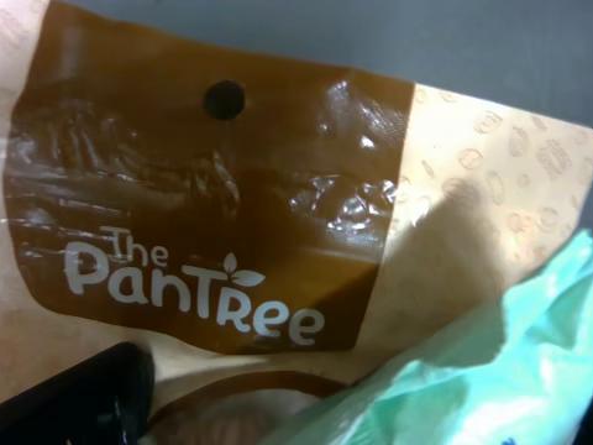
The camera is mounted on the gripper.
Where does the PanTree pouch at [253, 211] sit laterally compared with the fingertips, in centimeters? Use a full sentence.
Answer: The left/right gap between the gripper fingers and the PanTree pouch at [253, 211] measures 1.6 centimeters left.
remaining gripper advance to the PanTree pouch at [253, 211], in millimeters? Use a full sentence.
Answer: The approach depth from the fingertips to the PanTree pouch at [253, 211] is about 5 millimeters.
